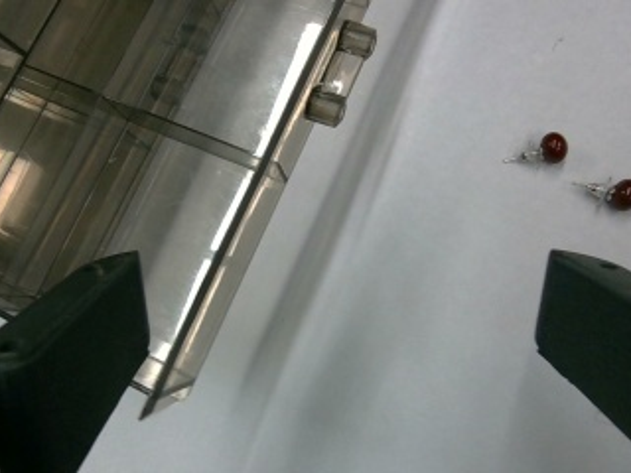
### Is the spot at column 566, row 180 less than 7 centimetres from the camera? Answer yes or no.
No.

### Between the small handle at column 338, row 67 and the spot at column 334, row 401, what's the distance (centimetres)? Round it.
12 centimetres.

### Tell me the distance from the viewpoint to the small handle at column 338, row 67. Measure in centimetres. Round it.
14 centimetres.

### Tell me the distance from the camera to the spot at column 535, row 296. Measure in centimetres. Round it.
15 centimetres.

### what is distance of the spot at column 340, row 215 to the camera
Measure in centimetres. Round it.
17 centimetres.

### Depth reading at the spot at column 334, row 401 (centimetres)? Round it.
16 centimetres.

